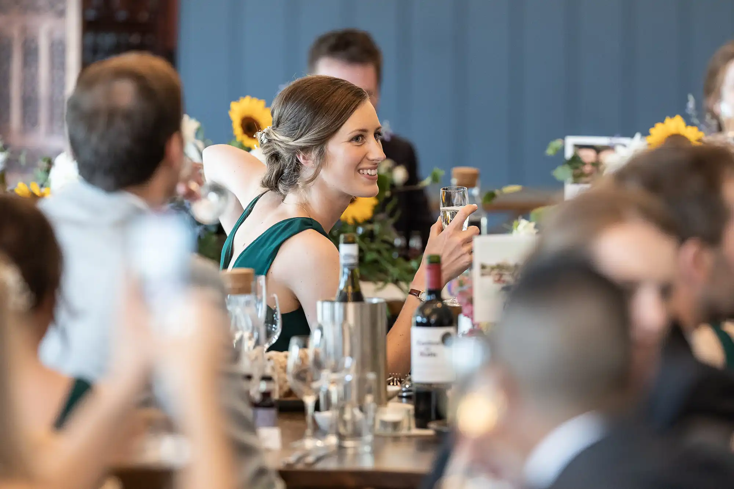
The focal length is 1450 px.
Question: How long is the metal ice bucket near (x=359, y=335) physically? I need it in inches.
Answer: 7.7 inches

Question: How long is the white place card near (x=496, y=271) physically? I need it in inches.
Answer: 6.0 inches

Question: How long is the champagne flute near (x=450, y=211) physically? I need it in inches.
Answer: 9.6 inches

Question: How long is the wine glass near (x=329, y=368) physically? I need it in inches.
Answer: 7.6 inches

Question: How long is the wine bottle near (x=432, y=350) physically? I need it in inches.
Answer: 11.3 inches

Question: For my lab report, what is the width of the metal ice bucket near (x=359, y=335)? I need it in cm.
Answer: 11.6 centimeters

